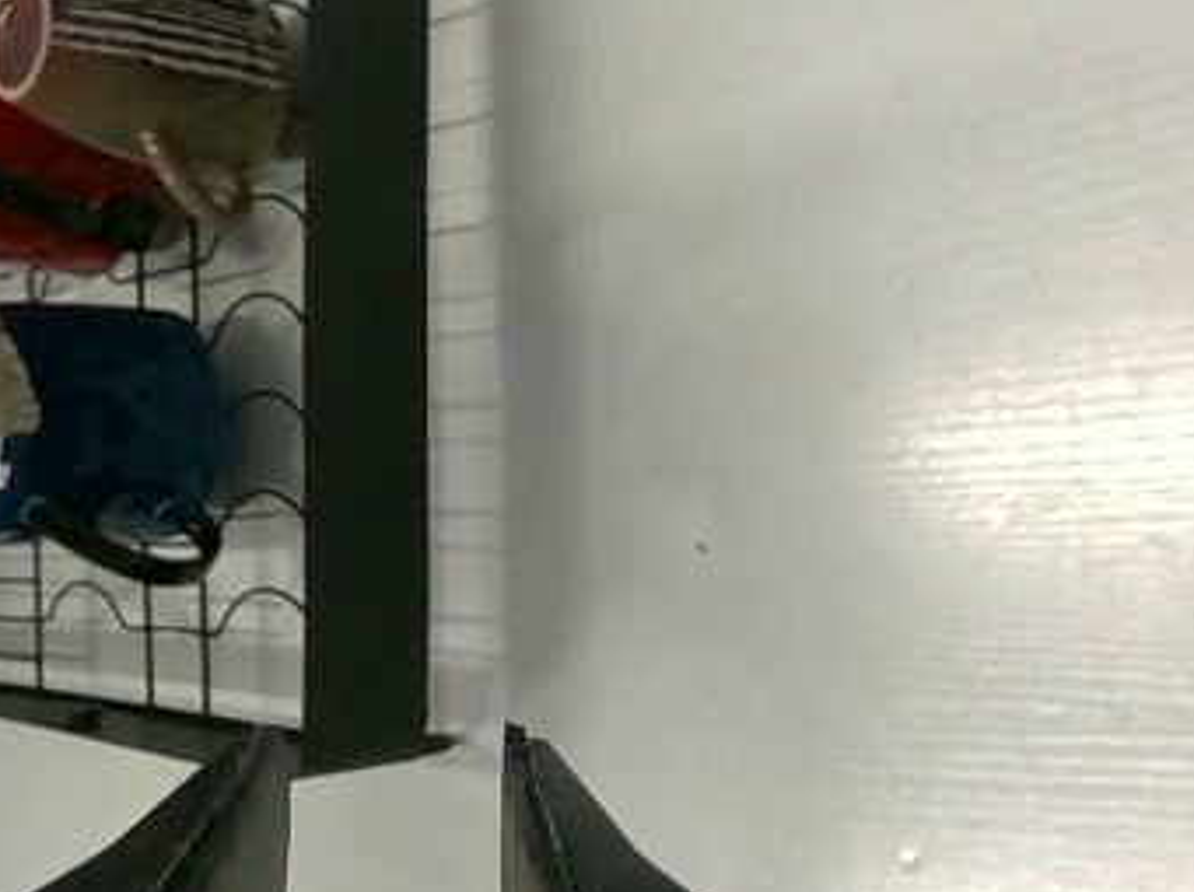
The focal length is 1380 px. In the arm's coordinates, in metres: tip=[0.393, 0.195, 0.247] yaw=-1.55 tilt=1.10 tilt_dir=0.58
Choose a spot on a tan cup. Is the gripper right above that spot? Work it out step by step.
Tan cup: at (166, 71)
Going straight down, the gripper lands at: (1160, 666)
Offset right in the image ≈ -0.275 m
Offset up in the image ≈ 0.185 m
Image right, in the arm's axes = (cos(yaw), sin(yaw)) = (cos(-1.55), sin(-1.55)) = (0.021, -1.000)
Image up, in the arm's axes = (-sin(yaw), cos(yaw)) = (1.000, 0.021)
Move = offset right × image right + offset up × image up = -0.275 × (0.021, -1.000) + 0.185 × (1.000, 0.021) = (0.179, 0.279) m
Goal = tip + move = (0.393, 0.195) + (0.179, 0.279) = (0.572, 0.474) m
Length of the move = √(0.179² + 0.279²) = 0.331 m
Lined up (within 0.02 m)? 0.331 ≥ 0.02, so no
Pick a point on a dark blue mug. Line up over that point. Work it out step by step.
Dark blue mug: at (124, 456)
Going straight down, the gripper lands at: (1160, 666)
Offset right in the image ≈ -0.315 m
Offset up in the image ≈ 0.063 m
Image right, in the arm's axes = (cos(yaw), sin(yaw)) = (cos(-1.55), sin(-1.55)) = (0.021, -1.000)
Image up, in the arm's axes = (-sin(yaw), cos(yaw)) = (1.000, 0.021)
Move = offset right × image right + offset up × image up = -0.315 × (0.021, -1.000) + 0.063 × (1.000, 0.021) = (0.056, 0.316) m
Goal = tip + move = (0.393, 0.195) + (0.056, 0.316) = (0.449, 0.511) m
Length of the move = √(0.056² + 0.316²) = 0.321 m
Lined up before the move (within 0.02 m)? 0.321 ≥ 0.02, so no
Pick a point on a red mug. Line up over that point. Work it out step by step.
Red mug: at (8, 187)
Going straight down, the gripper lands at: (1160, 666)
Offset right in the image ≈ -0.347 m
Offset up in the image ≈ 0.158 m
Image right, in the arm's axes = (cos(yaw), sin(yaw)) = (cos(-1.55), sin(-1.55)) = (0.021, -1.000)
Image up, in the arm's axes = (-sin(yaw), cos(yaw)) = (1.000, 0.021)
Move = offset right × image right + offset up × image up = -0.347 × (0.021, -1.000) + 0.158 × (1.000, 0.021) = (0.151, 0.350) m
Goal = tip + move = (0.393, 0.195) + (0.151, 0.350) = (0.544, 0.545) m
Length of the move = √(0.151² + 0.350²) = 0.381 m
Lined up before the move (within 0.02 m)? 0.381 ≥ 0.02, so no
